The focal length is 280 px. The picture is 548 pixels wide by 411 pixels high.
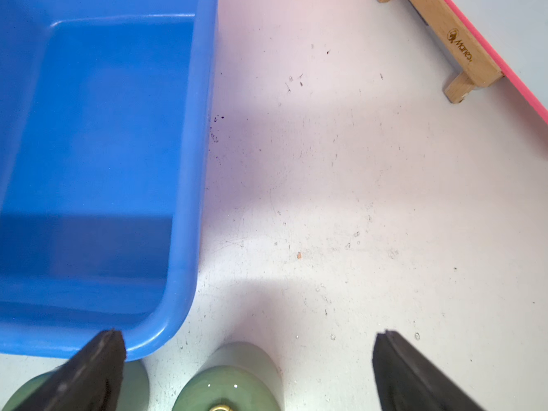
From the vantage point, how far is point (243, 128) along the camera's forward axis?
33.0cm

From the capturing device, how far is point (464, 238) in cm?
30.1

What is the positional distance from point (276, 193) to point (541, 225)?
0.890 feet

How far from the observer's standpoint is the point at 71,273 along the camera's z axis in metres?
0.291

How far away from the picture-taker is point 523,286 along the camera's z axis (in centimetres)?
29.1

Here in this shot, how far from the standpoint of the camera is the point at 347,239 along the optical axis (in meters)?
0.300

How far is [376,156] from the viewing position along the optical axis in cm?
32.0

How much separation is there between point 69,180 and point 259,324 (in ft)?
0.885

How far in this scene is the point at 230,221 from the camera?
305mm

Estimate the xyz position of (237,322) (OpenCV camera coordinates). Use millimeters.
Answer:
(-37, 108, 282)

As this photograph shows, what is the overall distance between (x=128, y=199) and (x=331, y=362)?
0.268 meters

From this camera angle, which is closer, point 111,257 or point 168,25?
point 111,257

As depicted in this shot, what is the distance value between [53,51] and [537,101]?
568 millimetres

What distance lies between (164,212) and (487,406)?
1.152ft

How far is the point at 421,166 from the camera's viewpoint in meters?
0.318

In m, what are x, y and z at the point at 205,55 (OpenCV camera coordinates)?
(-0.054, -0.108, 0.205)

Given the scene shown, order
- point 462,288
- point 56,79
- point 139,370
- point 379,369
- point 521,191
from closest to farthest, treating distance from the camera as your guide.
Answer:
point 379,369, point 139,370, point 462,288, point 521,191, point 56,79

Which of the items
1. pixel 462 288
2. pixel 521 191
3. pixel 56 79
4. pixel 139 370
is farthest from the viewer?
pixel 56 79

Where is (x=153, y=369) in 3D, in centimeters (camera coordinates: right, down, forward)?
(-11.9, 14.9, 27.2)

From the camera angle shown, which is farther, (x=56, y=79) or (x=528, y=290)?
(x=56, y=79)

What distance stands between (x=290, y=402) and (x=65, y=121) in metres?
0.395

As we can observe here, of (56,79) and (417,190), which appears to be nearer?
(417,190)

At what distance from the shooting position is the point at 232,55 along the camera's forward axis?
354 millimetres
